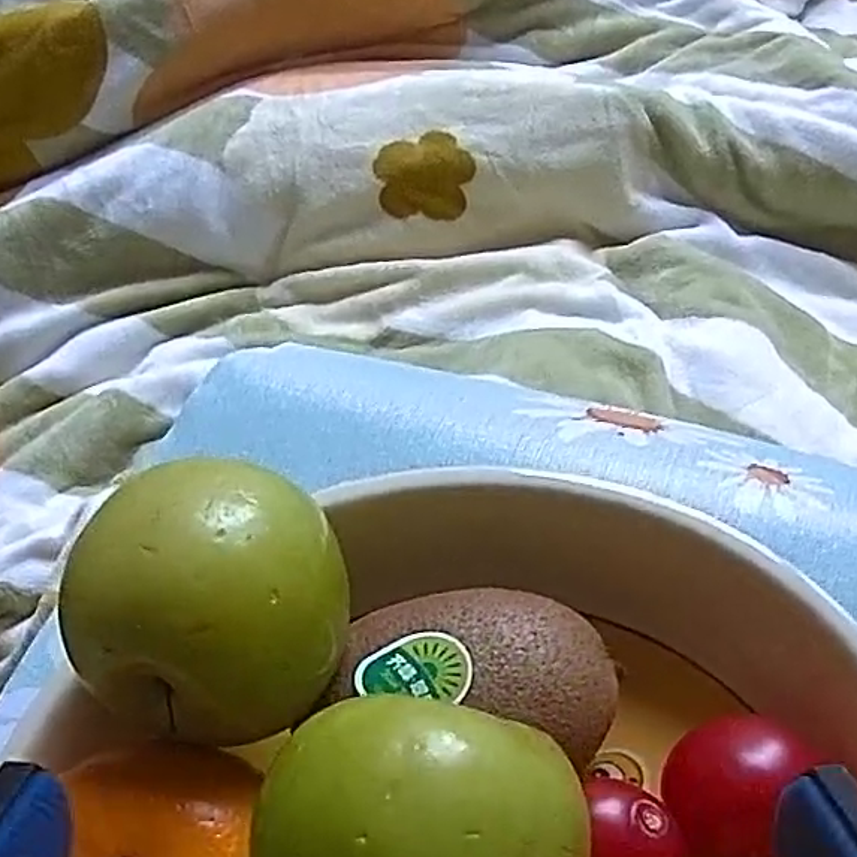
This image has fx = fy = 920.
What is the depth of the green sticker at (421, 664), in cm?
16.9
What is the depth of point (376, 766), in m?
0.127
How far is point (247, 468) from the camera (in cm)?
16.8
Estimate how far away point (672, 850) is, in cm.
15.2
